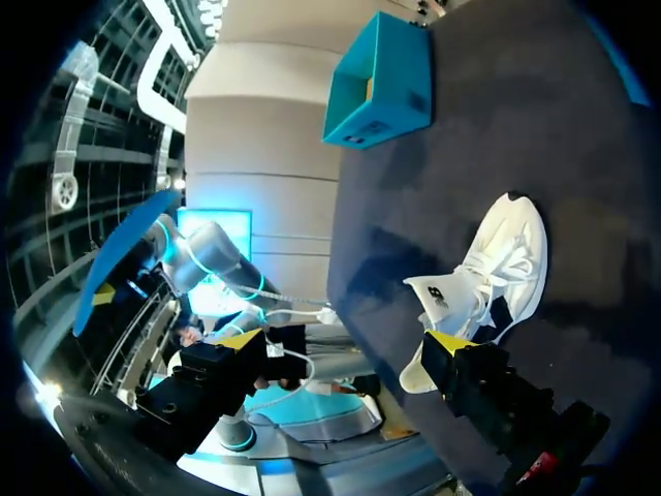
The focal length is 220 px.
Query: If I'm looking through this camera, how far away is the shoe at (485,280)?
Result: 19.1 centimeters
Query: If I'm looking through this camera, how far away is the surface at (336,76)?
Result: 57.4 centimeters
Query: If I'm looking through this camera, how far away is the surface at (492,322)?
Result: 19.8 centimeters
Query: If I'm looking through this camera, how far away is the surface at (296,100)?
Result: 130.5 centimeters
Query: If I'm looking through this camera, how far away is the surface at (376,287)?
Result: 59.2 centimeters
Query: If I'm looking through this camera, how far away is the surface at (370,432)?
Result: 173.9 centimeters
